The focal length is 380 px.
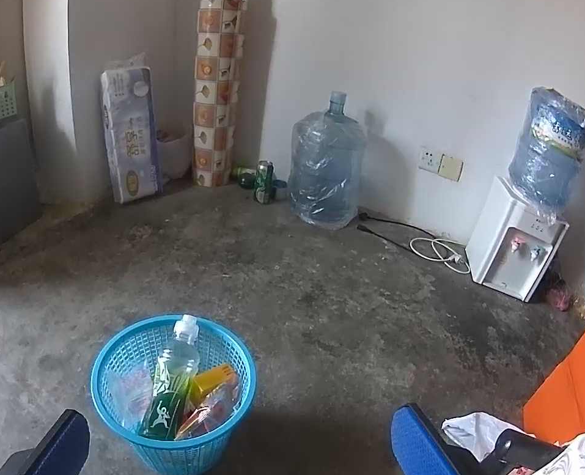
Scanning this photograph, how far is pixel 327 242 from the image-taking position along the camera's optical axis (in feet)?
4.294

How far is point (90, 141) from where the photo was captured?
1.222 metres

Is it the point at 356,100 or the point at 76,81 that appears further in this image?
the point at 356,100

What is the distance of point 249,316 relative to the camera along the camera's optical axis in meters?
0.936

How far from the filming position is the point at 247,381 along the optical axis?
0.529 metres

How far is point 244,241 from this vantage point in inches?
48.56

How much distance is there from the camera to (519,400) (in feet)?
2.688

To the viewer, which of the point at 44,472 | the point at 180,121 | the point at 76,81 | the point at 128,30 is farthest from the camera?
the point at 180,121

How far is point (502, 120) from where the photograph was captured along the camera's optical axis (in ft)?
4.103

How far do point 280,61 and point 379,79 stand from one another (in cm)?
39.3

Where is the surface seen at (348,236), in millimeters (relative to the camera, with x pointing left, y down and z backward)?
(-202, -8, -1366)

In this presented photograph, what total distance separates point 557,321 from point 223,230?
1312 mm

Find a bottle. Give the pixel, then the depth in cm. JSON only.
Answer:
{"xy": [172, 386], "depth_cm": 52.0}

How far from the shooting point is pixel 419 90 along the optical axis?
1.312 metres

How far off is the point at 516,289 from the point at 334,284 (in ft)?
2.430

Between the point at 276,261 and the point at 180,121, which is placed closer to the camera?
the point at 276,261

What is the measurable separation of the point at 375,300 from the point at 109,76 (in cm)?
114.1

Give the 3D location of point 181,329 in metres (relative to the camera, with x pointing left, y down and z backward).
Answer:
(0.177, 0.146, -0.574)
